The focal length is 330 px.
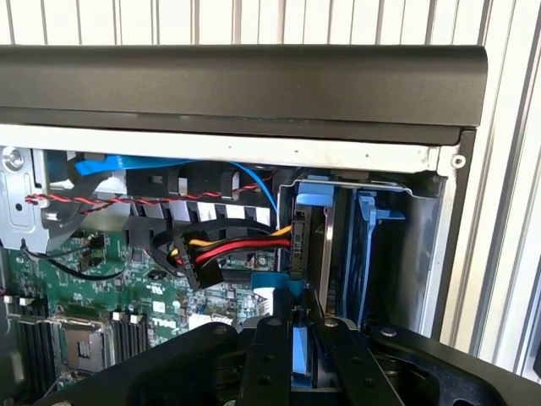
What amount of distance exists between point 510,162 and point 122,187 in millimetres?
313

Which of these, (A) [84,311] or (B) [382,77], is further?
(A) [84,311]

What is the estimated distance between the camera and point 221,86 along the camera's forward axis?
137mm

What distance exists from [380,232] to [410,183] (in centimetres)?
5.8

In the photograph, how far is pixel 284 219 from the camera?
0.16m

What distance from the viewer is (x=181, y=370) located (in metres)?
0.09

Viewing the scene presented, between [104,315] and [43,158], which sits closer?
[43,158]

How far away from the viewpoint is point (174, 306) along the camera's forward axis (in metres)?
0.35

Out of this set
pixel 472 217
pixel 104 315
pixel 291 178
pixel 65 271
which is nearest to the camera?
pixel 291 178

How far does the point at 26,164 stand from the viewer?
249mm

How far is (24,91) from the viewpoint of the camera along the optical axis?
15.6 cm

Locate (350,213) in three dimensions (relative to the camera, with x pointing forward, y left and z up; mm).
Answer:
(192, -46, -4)

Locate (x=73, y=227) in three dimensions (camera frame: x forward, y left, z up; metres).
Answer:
(0.281, 0.167, -0.017)

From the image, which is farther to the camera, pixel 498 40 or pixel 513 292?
pixel 513 292

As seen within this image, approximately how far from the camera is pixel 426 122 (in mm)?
124

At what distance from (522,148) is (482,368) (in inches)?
10.32

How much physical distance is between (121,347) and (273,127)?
0.34 metres

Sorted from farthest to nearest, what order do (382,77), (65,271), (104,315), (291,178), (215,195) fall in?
(104,315) → (65,271) → (215,195) → (291,178) → (382,77)

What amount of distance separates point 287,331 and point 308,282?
68 millimetres

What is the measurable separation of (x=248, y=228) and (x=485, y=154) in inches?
8.38

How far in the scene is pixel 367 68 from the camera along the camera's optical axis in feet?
0.41

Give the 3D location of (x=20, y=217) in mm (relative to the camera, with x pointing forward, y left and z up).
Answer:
(259, 197, -9)

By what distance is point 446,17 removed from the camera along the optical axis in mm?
264
